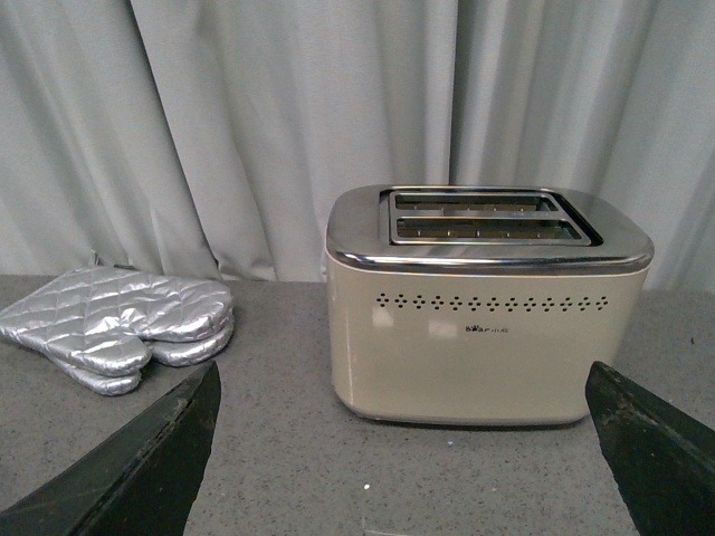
Moving forward 9.9 cm along where it's aimed, does the hand stay short of the toaster? Answer yes or no.
yes
If I wanted my jaws lined up with the toaster, how far would I slide sideways (cm)? Answer in a sentence.
The left/right displacement of the toaster relative to the tool tip is 7.8 cm to the right.
